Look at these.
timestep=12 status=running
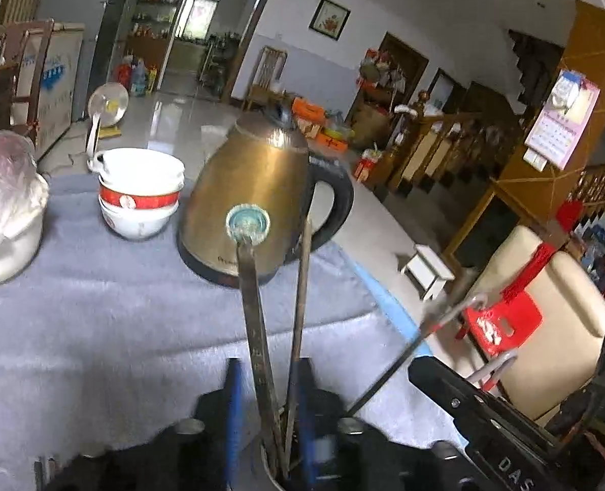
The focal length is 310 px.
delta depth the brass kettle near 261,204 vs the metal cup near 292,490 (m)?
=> roughly 0.21 meters
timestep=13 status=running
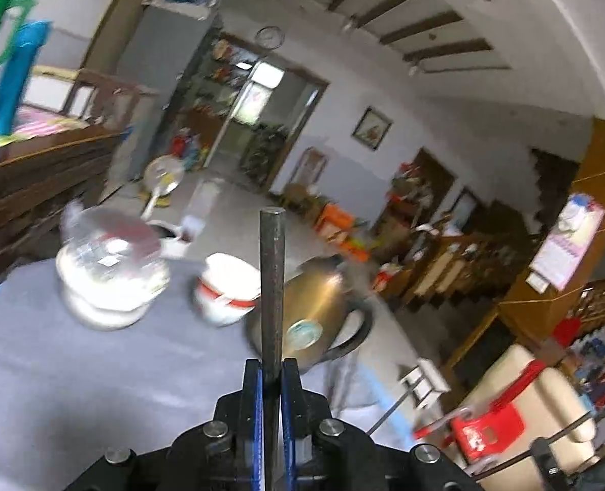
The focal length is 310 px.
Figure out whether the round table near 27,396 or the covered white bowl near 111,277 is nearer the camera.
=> the round table
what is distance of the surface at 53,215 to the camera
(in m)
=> roughly 0.52 meters
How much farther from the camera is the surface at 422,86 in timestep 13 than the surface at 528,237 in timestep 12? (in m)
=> 2.60 meters
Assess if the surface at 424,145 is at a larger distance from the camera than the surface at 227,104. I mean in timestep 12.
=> no
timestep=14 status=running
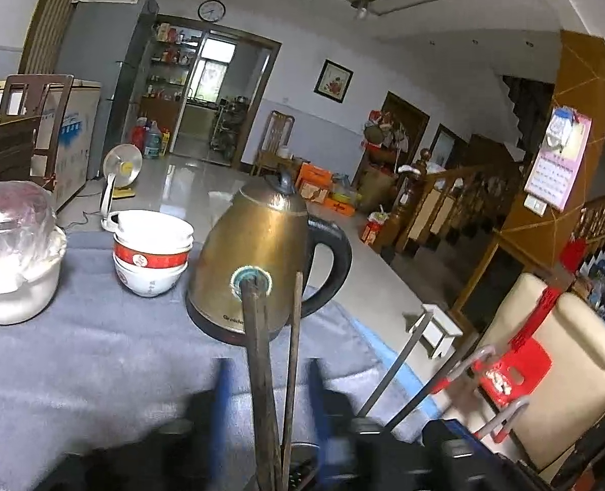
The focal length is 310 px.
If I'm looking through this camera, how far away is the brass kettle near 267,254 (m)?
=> roughly 0.38 meters
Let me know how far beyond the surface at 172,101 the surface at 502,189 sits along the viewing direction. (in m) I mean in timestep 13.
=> roughly 2.84 meters
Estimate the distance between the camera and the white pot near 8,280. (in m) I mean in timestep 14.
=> roughly 0.22 meters
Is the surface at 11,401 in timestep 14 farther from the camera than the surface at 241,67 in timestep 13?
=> no
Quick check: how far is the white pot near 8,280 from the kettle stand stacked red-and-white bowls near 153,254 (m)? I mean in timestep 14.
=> roughly 0.19 meters
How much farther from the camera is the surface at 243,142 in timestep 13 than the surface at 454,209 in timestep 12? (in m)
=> 1.85 meters
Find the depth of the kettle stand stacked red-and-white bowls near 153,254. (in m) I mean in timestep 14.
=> roughly 0.37 meters
